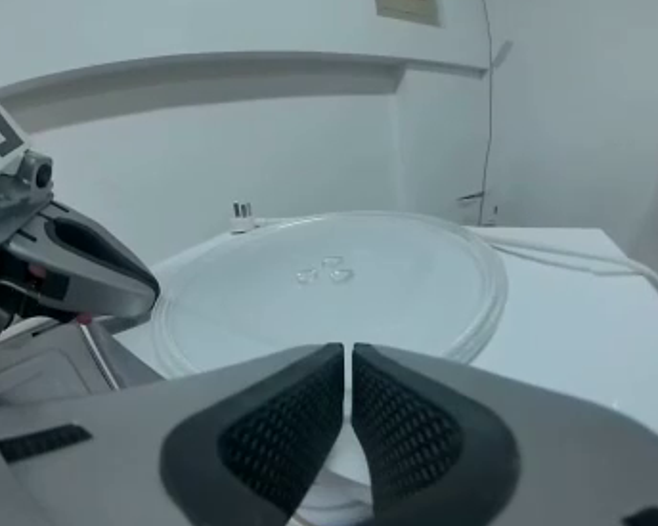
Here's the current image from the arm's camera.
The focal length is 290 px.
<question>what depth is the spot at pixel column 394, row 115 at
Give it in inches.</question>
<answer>53.7</answer>
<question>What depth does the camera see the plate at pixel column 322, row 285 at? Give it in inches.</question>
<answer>7.7</answer>
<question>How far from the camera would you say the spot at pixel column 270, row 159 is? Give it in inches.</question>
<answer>46.2</answer>
